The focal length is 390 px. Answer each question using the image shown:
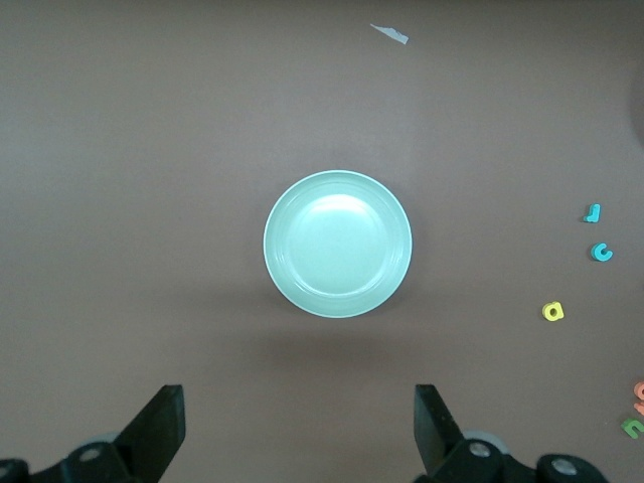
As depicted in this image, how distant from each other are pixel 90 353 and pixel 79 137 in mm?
310

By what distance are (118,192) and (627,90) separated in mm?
713

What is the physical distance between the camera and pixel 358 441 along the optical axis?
56.8cm

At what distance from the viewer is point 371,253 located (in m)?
0.540

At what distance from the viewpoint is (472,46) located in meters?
0.522

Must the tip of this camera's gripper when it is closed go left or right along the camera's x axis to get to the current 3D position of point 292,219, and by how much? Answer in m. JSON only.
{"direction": "left", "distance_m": 0.034}

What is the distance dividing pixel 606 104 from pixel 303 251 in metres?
0.458

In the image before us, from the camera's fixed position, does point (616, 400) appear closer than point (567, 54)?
No

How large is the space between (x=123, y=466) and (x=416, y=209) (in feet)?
1.599

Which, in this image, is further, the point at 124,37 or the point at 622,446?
the point at 622,446

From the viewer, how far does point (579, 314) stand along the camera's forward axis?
548 mm

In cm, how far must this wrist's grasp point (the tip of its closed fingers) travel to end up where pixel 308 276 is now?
37.9

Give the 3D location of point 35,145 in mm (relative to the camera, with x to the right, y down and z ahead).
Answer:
(-406, -141, 542)

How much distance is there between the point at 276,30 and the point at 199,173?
0.721 ft

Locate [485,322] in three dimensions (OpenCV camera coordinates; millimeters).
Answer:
(227, 109, 551)

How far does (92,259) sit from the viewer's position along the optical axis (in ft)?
1.815

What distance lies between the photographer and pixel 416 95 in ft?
1.733

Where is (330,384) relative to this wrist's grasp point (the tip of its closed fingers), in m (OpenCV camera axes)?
(0.018, 0.138, 0.398)

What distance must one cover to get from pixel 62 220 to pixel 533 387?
28.16 inches

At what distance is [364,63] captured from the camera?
20.70 inches

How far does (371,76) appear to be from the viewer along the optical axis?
527 millimetres

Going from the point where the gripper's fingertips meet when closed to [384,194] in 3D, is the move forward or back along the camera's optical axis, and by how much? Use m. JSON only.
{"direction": "forward", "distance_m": 0.355}

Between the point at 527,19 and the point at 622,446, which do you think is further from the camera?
the point at 622,446

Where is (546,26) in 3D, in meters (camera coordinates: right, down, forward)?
(0.297, -0.294, 0.518)

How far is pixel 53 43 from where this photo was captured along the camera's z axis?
1.738 feet
